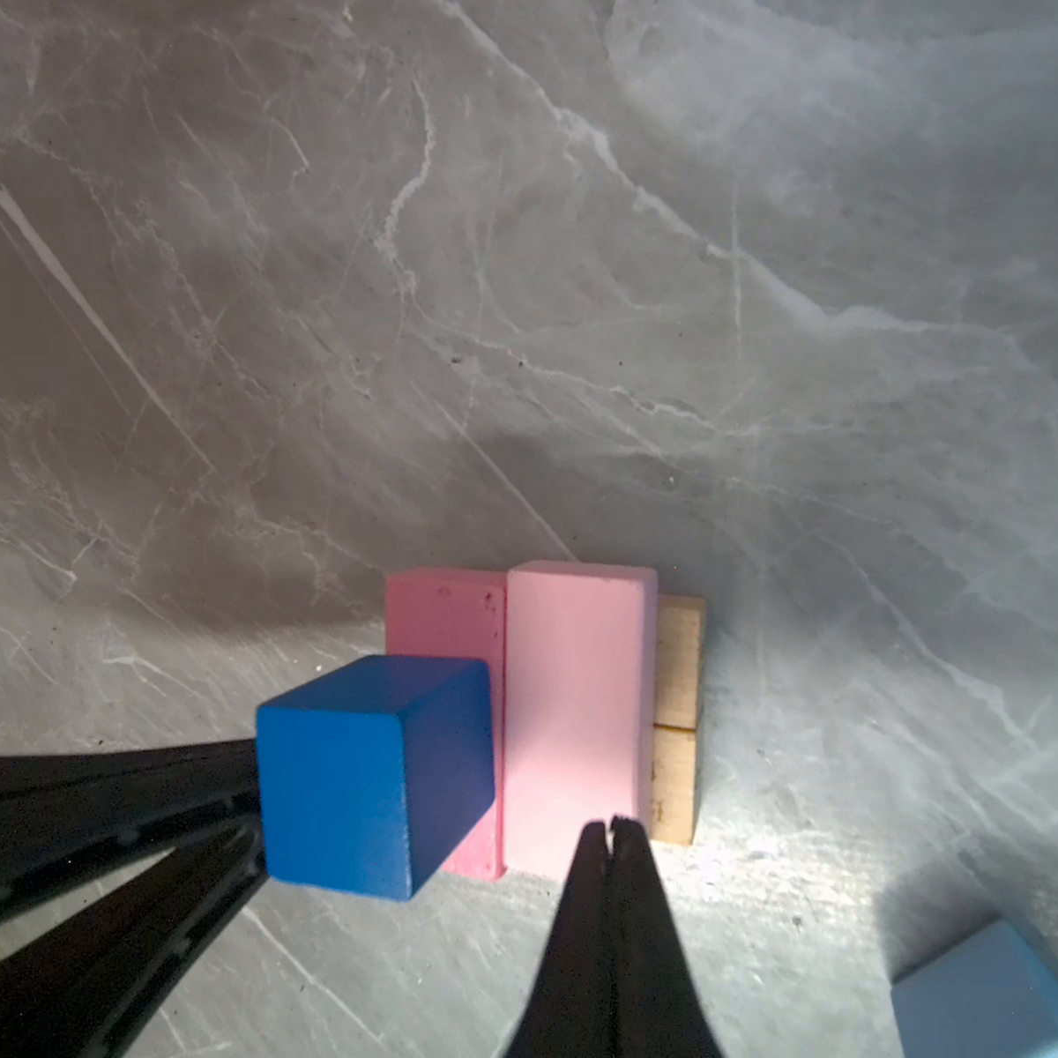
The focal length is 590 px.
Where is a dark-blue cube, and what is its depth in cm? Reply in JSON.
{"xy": [376, 762], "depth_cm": 9.7}
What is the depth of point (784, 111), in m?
0.130
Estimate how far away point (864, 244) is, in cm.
12.8
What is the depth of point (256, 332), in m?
0.172
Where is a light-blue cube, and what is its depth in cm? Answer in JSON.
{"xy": [980, 1004], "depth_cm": 11.5}
